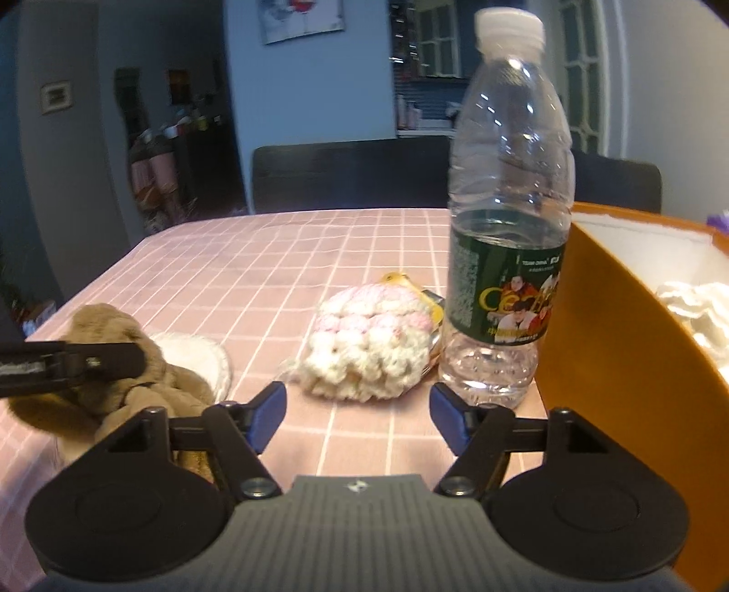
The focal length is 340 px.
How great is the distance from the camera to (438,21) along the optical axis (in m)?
1.702

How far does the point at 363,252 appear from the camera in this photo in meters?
0.437

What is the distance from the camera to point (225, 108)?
3.237 meters

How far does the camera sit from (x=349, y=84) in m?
1.545

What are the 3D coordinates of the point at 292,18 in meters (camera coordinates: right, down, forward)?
(-0.370, -1.570, 1.328)

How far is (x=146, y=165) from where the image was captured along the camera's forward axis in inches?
91.37

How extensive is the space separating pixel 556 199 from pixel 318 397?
0.189 m

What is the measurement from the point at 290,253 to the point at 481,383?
13.25 inches

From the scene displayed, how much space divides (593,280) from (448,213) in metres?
0.433

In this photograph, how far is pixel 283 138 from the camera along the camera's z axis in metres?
1.750

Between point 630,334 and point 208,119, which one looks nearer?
point 630,334

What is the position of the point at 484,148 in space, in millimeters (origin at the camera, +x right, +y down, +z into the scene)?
(54, -70, 132)

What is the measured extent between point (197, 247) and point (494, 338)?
505mm

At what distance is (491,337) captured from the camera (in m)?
0.165

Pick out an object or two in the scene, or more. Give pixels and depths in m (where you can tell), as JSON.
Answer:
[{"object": "orange box", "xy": [638, 328], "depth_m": 0.104}, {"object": "clear water bottle", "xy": [506, 228]}, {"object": "yellow packet", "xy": [424, 296], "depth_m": 0.253}]

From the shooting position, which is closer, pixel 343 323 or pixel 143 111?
pixel 343 323

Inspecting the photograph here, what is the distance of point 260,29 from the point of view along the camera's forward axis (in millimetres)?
1378

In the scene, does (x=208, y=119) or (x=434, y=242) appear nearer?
(x=434, y=242)
